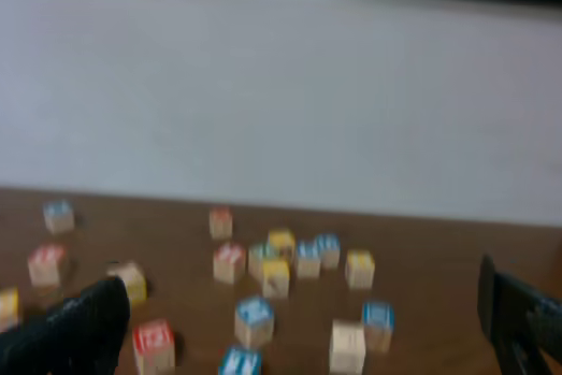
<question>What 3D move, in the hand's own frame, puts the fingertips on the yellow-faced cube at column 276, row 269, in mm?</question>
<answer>30 to the left, 200 down and 265 forward</answer>
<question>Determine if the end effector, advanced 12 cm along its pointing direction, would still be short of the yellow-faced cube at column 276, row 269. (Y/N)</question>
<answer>Y</answer>
